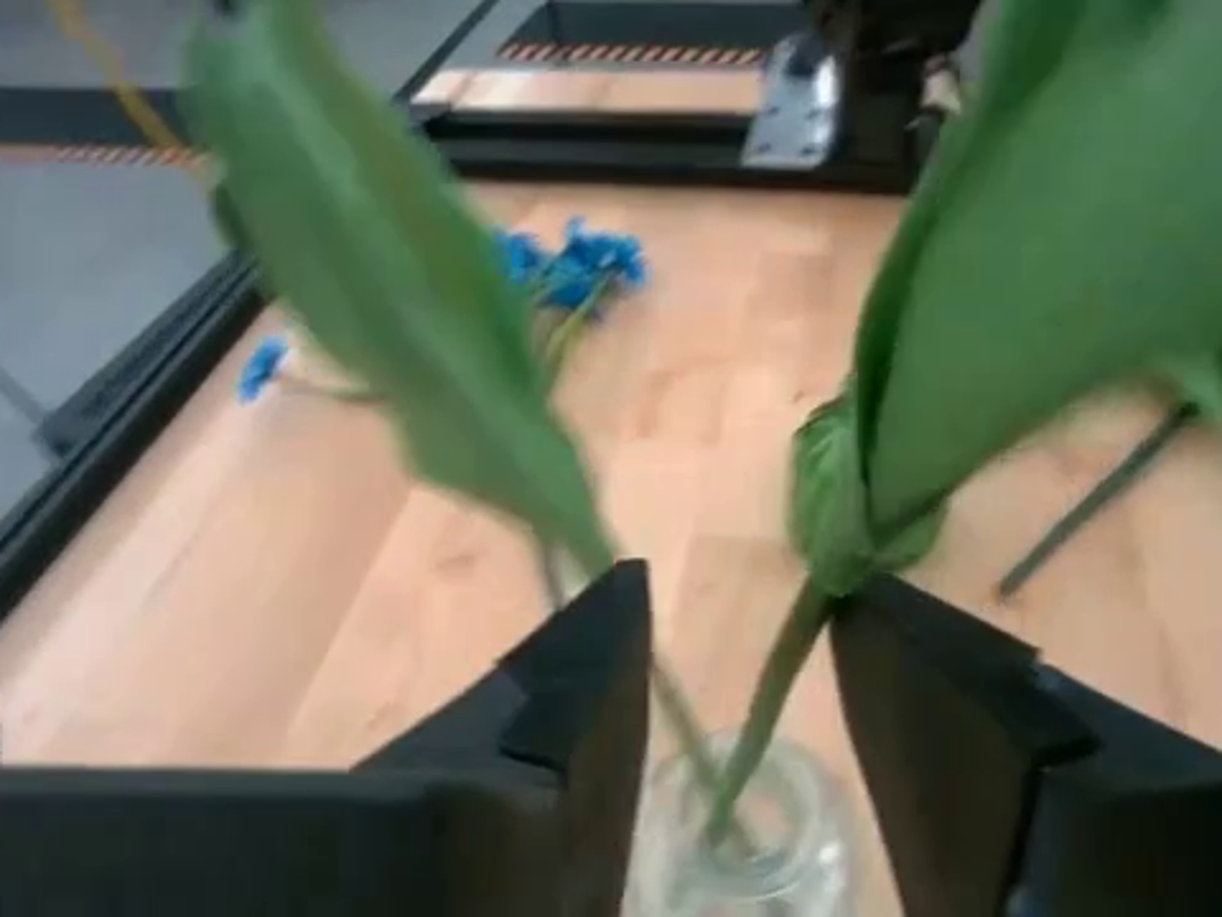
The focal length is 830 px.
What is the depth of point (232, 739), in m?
0.323
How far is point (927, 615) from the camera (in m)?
0.085
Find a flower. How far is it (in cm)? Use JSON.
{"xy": [273, 347], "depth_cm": 43.0}
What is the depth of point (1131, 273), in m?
0.064
